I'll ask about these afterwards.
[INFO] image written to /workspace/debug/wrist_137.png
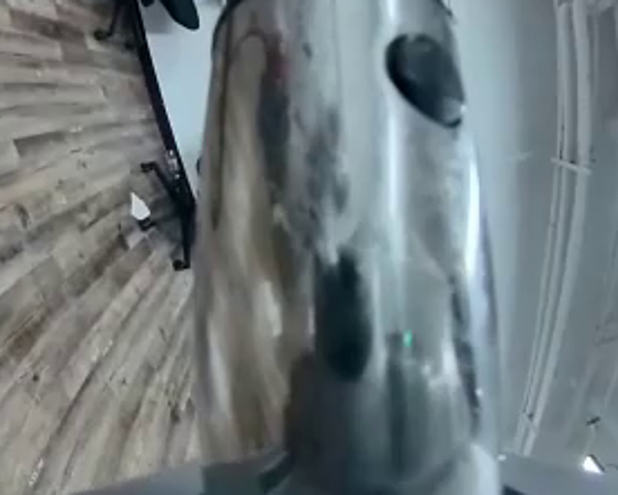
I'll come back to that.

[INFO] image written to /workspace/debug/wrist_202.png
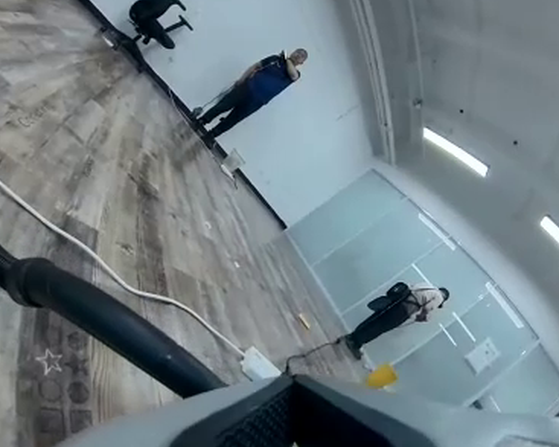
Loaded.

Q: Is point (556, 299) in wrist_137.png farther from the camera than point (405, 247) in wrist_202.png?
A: Nope
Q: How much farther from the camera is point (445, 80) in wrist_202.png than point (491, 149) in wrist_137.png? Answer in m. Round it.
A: 0.7
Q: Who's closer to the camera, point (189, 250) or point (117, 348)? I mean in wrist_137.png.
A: point (117, 348)
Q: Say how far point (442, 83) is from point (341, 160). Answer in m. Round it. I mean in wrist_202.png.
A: 2.4
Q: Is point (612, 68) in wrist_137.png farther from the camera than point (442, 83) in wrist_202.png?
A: Nope
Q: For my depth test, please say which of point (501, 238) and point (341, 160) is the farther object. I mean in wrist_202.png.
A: point (341, 160)
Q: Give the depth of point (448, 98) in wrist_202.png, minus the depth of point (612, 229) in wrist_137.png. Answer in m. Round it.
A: 1.1
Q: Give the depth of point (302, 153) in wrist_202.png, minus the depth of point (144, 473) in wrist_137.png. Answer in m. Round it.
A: 3.2
